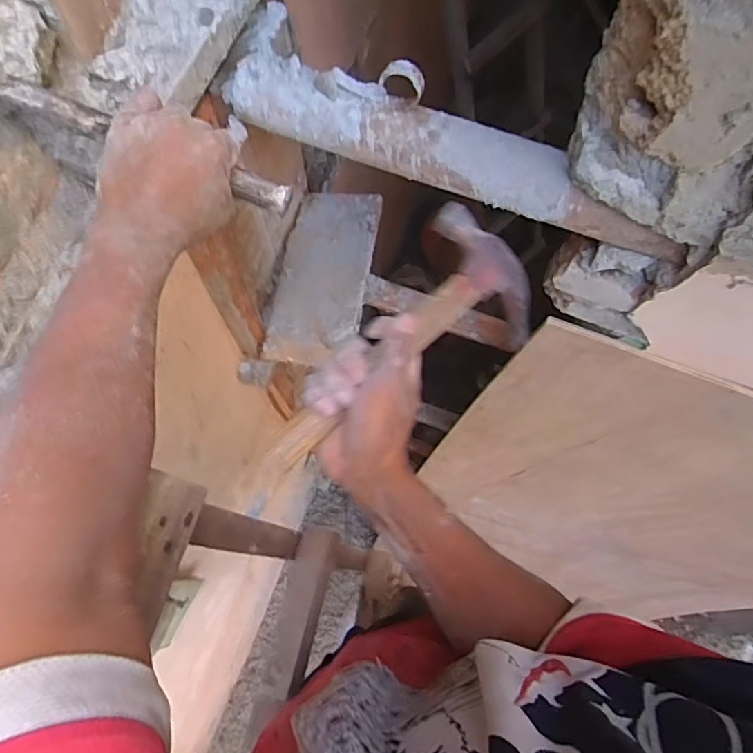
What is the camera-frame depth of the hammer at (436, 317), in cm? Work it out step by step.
Opposite edges: (469, 210), (286, 468)
True size across the view ≈ 25.3 cm
Apparent size = √((469 - 286)² + (468 - 210)²) = 316 px
Focal length ≈ 540 px
Distance from the camera = focal length × true size / apparent size = 540 × 25.3 / 316 = 43.2 cm
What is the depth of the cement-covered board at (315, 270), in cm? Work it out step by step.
Opposite edges: (339, 194), (307, 367)
True size across the view ≈ 36.1 cm
Apparent size = √((339 - 307)² + (367 - 194)²) = 176 px
Distance from the camera = focal length × true size / apparent size = 540 × 36.1 / 176 = 110.8 cm
